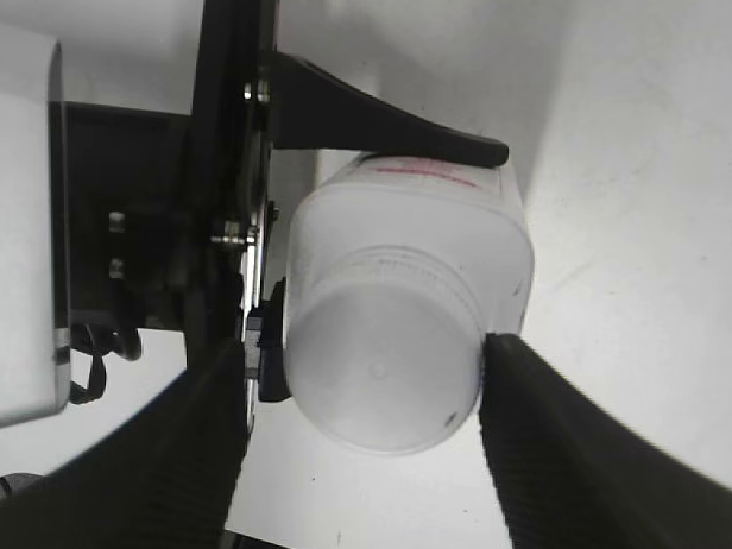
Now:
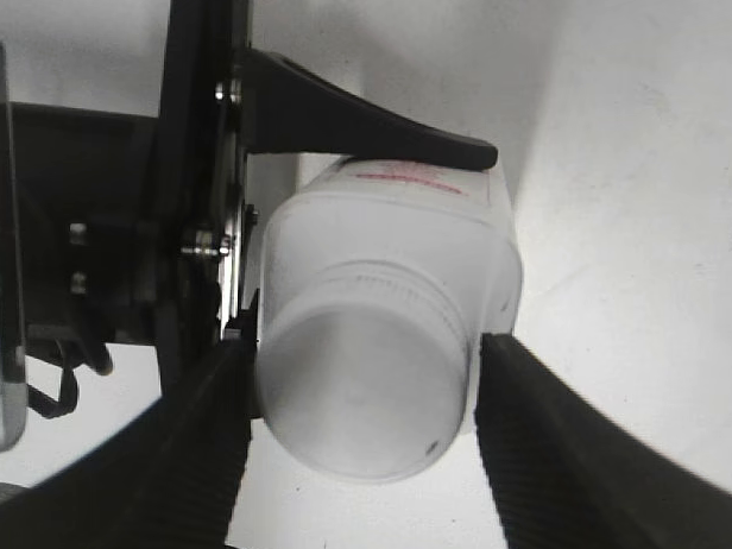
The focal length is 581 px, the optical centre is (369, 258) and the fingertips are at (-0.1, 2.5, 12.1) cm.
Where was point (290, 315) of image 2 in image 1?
[317, 296]
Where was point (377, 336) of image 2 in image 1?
[399, 314]
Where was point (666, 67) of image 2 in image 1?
[669, 66]
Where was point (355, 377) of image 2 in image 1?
[378, 352]
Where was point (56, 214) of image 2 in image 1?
[96, 203]
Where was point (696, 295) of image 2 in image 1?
[698, 288]
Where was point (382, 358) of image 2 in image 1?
[402, 331]
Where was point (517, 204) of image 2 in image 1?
[527, 201]
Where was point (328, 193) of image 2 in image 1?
[351, 184]
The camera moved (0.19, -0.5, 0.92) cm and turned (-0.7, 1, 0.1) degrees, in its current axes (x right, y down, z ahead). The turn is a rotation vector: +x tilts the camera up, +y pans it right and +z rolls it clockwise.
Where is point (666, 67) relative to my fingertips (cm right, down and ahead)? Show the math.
Match in image 1: (669, 66)
Lens distortion: small
Corrected for the turn = (669, 66) rotated by (0.7, -1, -0.1) degrees = (657, 59)
Shift in x = 657 − 666 = -9 px, too small to triangulate
Depth ≈ 18.3 cm
Right of the camera ≈ 9.2 cm
Down from the camera ≈ -6.0 cm
From the fingertips = (right, down, depth) − fingertips = (9.2, -6.0, 18.3) − (-0.1, 2.5, 12.1) = (9.3, -8.5, 6.2) cm
If I closed now, would that point be between the fingertips? no
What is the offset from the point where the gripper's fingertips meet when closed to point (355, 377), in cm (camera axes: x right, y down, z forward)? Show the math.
Match in image 1: (378, 352)
Lens distortion: small
Corrected for the turn = (378, 352) rotated by (0.7, -1, -0.1) degrees = (368, 345)
Shift in y = 345 − 377 = -32 px
Pixels from centre = 345 − 258 = 87 px
Depth = (focal length × move down − pixels from centre × move ahead) ÷ shift = (581 × (-0.5) − 87 × 0.92) ÷ (-32) = (-290.5 − 80.04) ÷ (-32) = -370.54 ÷ (-32) = 11.6 cm
Right of the camera = (x − centre x) × depth ÷ focal length = (355 − 369) × 11.6 ÷ 581 = -0.3 cm
Down from the camera = (y − centre y) × depth ÷ focal length = (377 − 258) × 11.6 ÷ 581 = 2.4 cm
From the fingertips = (right, down, depth) − fingertips = (-0.3, 2.4, 11.6) − (-0.1, 2.5, 12.1) = (-0.2, -0.1, -0.5) cm
If I closed now, would that point be between the fingertips? yes
